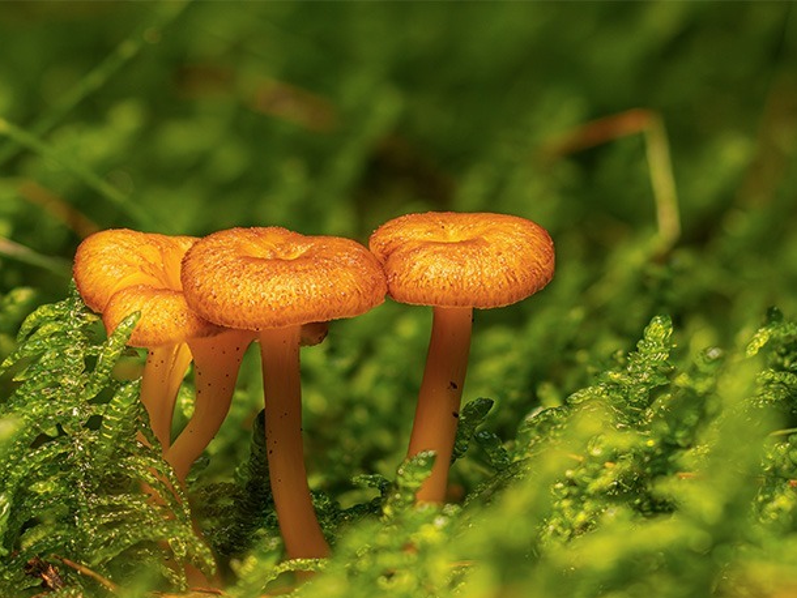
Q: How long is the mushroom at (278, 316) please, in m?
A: 0.030 m
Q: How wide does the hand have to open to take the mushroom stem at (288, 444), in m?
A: 0.003 m
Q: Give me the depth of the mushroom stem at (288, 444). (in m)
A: 0.148 m
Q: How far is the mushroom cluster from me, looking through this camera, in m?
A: 0.133 m
